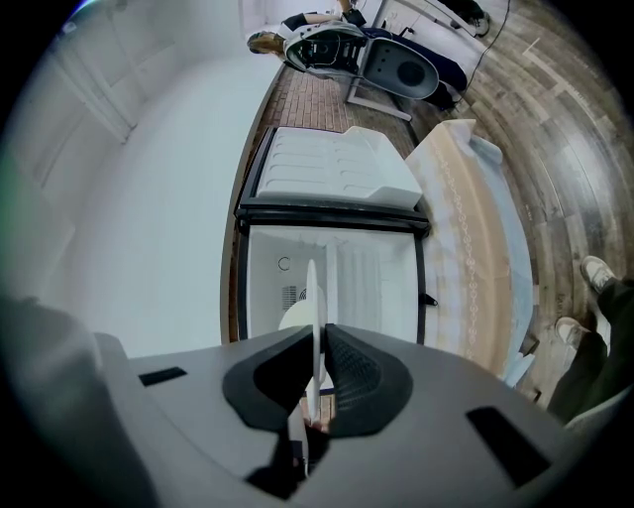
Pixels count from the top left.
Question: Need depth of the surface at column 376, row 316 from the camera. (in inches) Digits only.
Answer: 20.7

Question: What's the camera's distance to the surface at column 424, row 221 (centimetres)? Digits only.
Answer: 34.3

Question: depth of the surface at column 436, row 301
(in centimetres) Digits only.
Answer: 33.1

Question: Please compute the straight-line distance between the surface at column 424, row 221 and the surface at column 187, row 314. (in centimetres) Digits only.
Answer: 91.6

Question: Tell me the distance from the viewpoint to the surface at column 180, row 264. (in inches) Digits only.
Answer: 20.5

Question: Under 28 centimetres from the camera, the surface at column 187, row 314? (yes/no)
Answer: No.

